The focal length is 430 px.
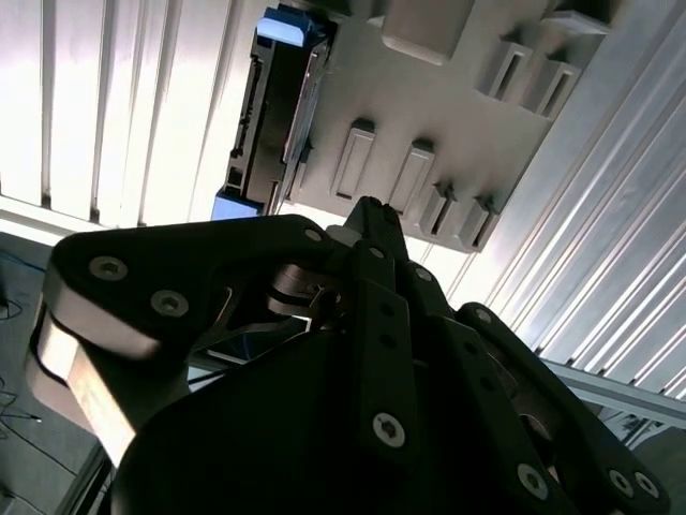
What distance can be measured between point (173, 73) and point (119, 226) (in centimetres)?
14.2

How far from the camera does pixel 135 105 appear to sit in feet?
1.033

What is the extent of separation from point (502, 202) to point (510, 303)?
0.354 ft

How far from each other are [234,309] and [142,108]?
27.4 centimetres

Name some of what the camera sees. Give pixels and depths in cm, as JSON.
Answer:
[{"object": "holder", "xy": [450, 97], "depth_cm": 30.3}, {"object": "disk", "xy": [273, 107], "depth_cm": 16.5}]

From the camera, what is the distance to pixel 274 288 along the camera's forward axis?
114 mm

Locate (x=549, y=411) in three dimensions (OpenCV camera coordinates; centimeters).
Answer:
(5.0, 3.7, 10.1)

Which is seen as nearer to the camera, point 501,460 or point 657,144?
point 501,460

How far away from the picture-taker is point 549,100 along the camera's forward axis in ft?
0.945

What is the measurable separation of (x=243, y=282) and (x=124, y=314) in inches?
1.31

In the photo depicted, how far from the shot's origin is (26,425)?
1686 mm

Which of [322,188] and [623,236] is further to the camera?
[623,236]

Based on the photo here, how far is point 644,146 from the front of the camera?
1.064ft

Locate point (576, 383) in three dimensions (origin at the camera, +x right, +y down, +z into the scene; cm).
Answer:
(24.7, 13.6, 44.4)

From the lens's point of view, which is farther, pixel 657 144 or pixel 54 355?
pixel 657 144

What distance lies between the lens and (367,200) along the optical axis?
164 millimetres

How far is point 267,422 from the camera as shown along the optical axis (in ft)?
0.221

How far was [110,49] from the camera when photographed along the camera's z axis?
0.296 m
